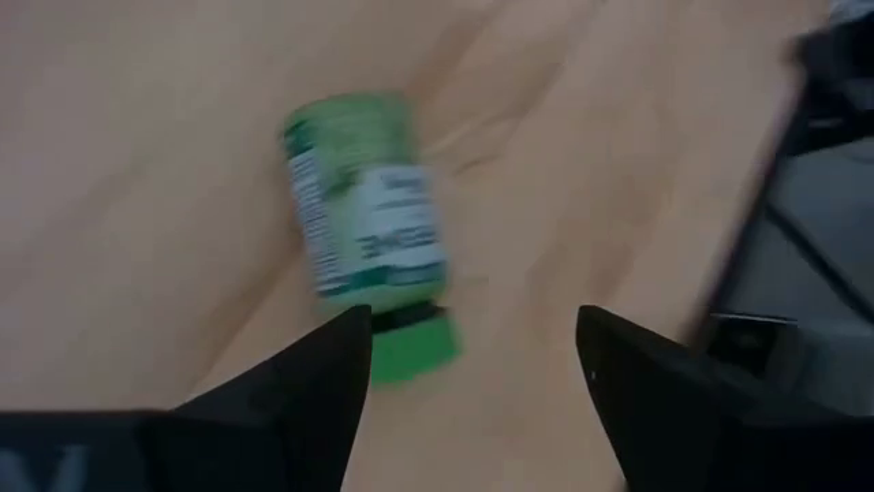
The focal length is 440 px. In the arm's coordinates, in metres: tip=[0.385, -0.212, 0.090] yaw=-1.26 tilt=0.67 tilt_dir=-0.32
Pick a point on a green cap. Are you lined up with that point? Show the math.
Green cap: at (414, 347)
Spot straight below the gripper: (415, 327)
Offset right in the picture: about 0.000 m
Offset up in the picture: about -0.006 m
Picture right, in the arm's axes = (cos(yaw), sin(yaw)) = (cos(-1.26), sin(-1.26)) = (0.306, -0.952)
Picture up, in the arm's axes = (-sin(yaw), cos(yaw)) = (0.952, 0.306)
Move = offset right * picture right + offset up * picture up = 0.000 * (0.306, -0.952) + (-0.006) * (0.952, 0.306) = (-0.006, -0.002) m
Target = tip + move = (0.385, -0.212) + (-0.006, -0.002) = (0.379, -0.214) m
Distance to move = sqrt((-0.006)^2 + (-0.002)^2) = 0.006 m
Lined up (within 0.02 m)? 0.006 < 0.02, so yes
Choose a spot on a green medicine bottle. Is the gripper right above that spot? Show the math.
Green medicine bottle: at (359, 178)
Spot straight below the gripper: (415, 327)
Offset right in the picture: about -0.021 m
Offset up in the picture: about 0.048 m
Picture right, in the arm's axes = (cos(yaw), sin(yaw)) = (cos(-1.26), sin(-1.26)) = (0.306, -0.952)
Picture up, in the arm's axes = (-sin(yaw), cos(yaw)) = (0.952, 0.306)
Move = offset right * picture right + offset up * picture up = -0.021 * (0.306, -0.952) + 0.048 * (0.952, 0.306) = (0.039, 0.035) m
Target = tip + move = (0.385, -0.212) + (0.039, 0.035) = (0.424, -0.177) m
Distance to move = sqrt(0.039^2 + 0.035^2) = 0.052 m
Lined up (within 0.02 m)? 0.052 >= 0.02, so no
